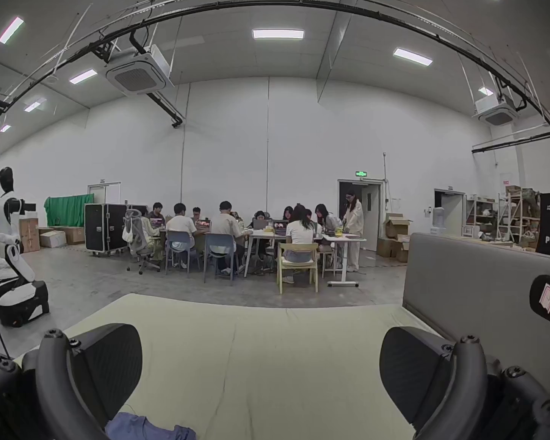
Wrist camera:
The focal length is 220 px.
- depth of the spot at (391, 205)
A. 13.03 metres B. 27.62 metres C. 6.14 metres D. 2.90 metres
- C
- Can you tell how far the spot at (179, 215) is from the camera?
A. 0.36 metres B. 0.77 metres C. 3.47 metres D. 1.64 metres
- C
- distance from camera to the spot at (294, 254)?
A. 1.38 metres B. 0.66 metres C. 0.31 metres D. 2.92 metres
- D
